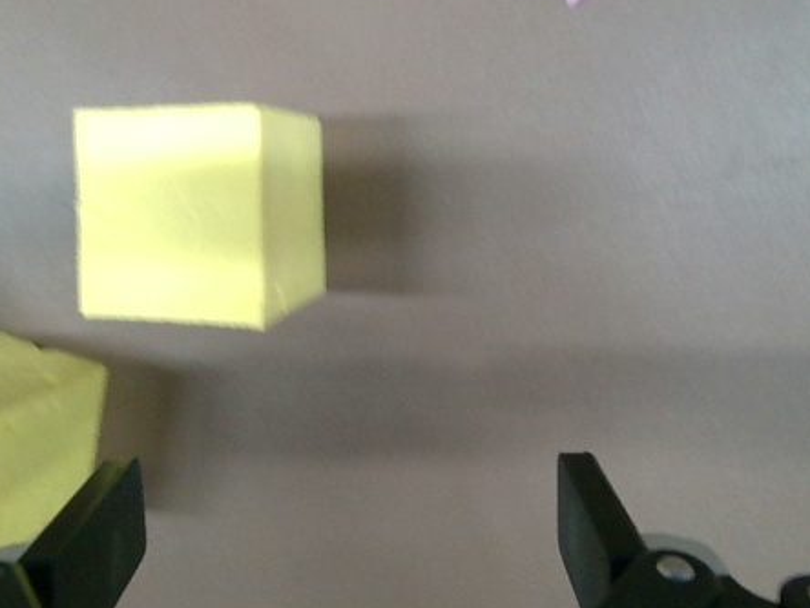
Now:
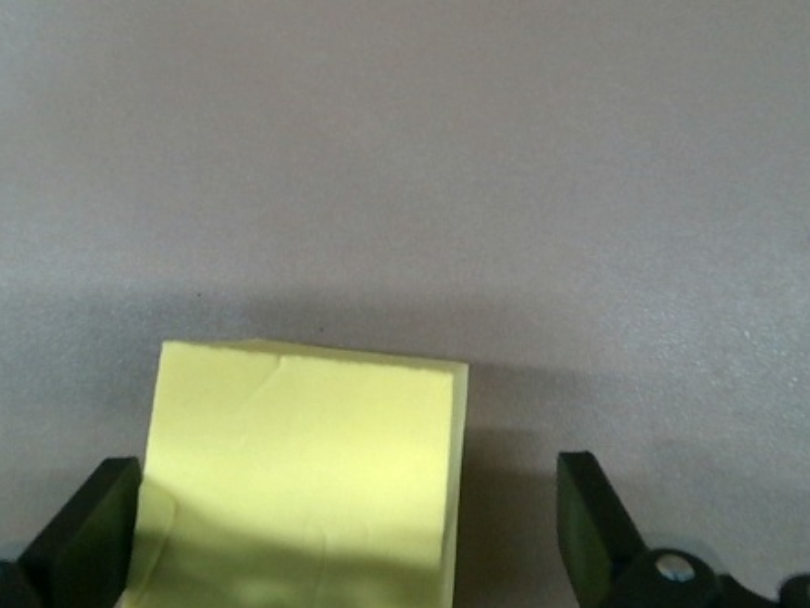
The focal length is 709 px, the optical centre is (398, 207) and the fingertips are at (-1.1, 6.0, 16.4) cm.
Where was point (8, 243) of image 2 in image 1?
out of view
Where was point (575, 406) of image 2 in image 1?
[408, 141]
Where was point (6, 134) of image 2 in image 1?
out of view
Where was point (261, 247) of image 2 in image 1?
[159, 53]
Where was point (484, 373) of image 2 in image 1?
[334, 122]
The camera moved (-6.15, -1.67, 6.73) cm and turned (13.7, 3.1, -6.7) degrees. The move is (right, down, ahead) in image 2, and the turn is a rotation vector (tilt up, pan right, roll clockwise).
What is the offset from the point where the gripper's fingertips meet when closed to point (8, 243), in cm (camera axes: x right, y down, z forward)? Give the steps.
In image 1: out of view, so can't triangulate
Estimated depth ≈ 21.9 cm
Right of the camera ≈ -12.2 cm
Down from the camera ≈ 1.1 cm
From the fingertips = (right, down, depth) − fingertips = (-12.2, 1.1, 21.9) − (-1.1, 6.0, 16.4) = (-11.1, -4.9, 5.5) cm
Between the fingers? no
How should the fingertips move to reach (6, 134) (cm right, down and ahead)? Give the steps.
In image 1: out of view, so can't triangulate
Estimated depth ≈ 22.6 cm
Right of the camera = (x − centre x) × depth ÷ focal length = (6 − 398) × 22.6 ÷ 709 = -12.5 cm
Down from the camera = (y − centre y) × depth ÷ focal length = (134 − 207) × 22.6 ÷ 709 = -2.3 cm
From the fingertips = (right, down, depth) − fingertips = (-12.5, -2.3, 22.6) − (-1.1, 6.0, 16.4) = (-11.4, -8.3, 6.2) cm
Between the fingers? no
